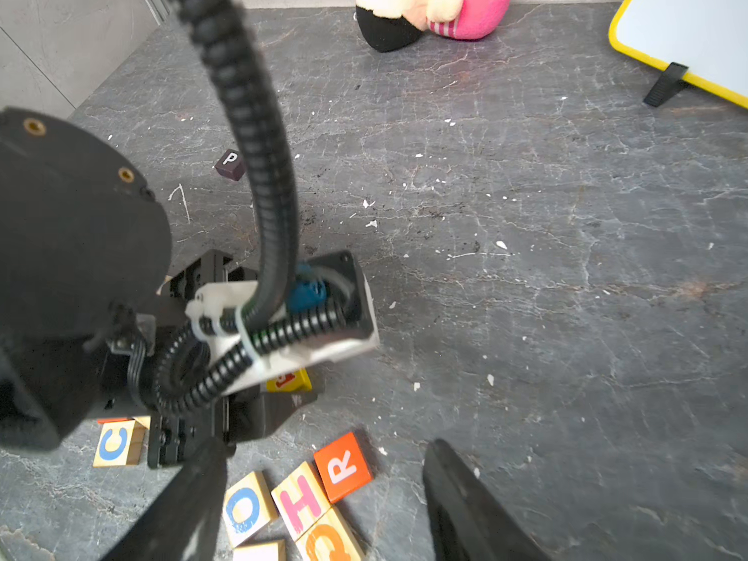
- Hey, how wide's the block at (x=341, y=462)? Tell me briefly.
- Something like 30 mm.
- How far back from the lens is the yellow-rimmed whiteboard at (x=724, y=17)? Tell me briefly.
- It's 262 mm away.
